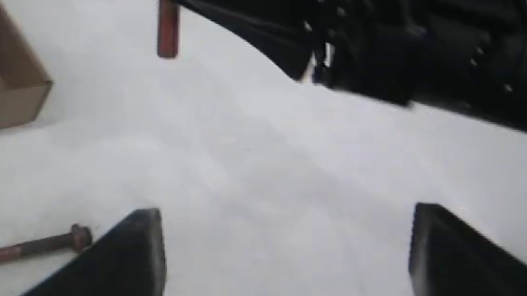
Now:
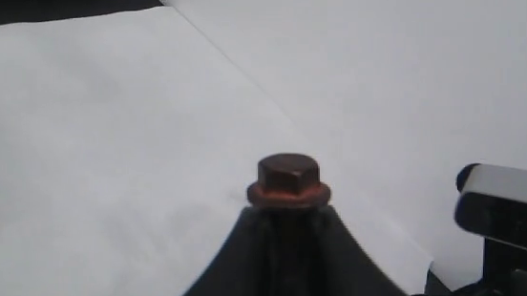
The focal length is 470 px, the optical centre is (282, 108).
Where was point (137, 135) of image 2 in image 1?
[208, 62]
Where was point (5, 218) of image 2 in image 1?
[79, 106]
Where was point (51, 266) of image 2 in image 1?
[114, 157]
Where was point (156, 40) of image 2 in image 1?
out of view
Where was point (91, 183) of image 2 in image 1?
[159, 95]
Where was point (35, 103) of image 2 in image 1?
[119, 16]
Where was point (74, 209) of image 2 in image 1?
[142, 113]
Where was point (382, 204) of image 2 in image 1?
[447, 177]
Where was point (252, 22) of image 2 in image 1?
out of view
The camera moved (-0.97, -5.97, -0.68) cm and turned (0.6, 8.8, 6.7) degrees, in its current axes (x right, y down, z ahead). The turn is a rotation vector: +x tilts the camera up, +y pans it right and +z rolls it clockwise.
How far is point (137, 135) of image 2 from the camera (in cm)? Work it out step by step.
Match in image 1: (208, 62)
Lens distortion: small
With the camera's turn undone = (208, 62) rotated by (-0.6, -8.8, -6.7) degrees = (127, 79)
Disparity in y = 79 - 135 = -56 px
Pixels from centre = 79 - 108 = -29 px
Depth = (focal length * move down - pixels from centre * move ahead) / disparity = (470 * (-5.97) - (-29) * (-0.68)) / (-56) = (-2805.9 - 19.72) / (-56) = -2825.62 / (-56) = 50.5 cm
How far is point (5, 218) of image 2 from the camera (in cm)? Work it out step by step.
Match in image 1: (79, 106)
Lens distortion: small
With the camera's turn undone = (79, 106) rotated by (-0.6, -8.8, -6.7) degrees = (-12, 141)
Disparity in y = 141 - 218 = -77 px
Pixels from centre = 141 - 108 = 33 px
Depth = (focal length * move down - pixels from centre * move ahead) / disparity = (470 * (-5.97) - 33 * (-0.68)) / (-77) = (-2805.9 - (-22.44)) / (-77) = -2783.46 / (-77) = 36.1 cm
